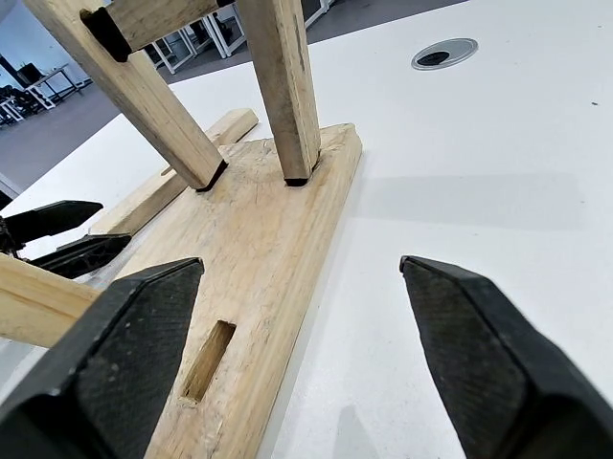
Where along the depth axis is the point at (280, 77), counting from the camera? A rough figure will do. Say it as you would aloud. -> One hundred fifty-seven millimetres
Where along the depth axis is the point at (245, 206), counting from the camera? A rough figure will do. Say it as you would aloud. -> Two hundred eleven millimetres
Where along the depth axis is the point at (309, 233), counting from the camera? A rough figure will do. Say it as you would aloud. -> One hundred seventy-two millimetres
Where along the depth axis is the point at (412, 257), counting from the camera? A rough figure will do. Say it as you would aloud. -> Ninety-five millimetres
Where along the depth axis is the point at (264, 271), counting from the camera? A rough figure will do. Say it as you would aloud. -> One hundred sixty-two millimetres
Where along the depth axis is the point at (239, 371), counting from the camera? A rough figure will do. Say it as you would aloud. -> One hundred twenty-nine millimetres
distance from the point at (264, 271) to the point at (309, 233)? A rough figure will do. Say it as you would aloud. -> Thirty-four millimetres
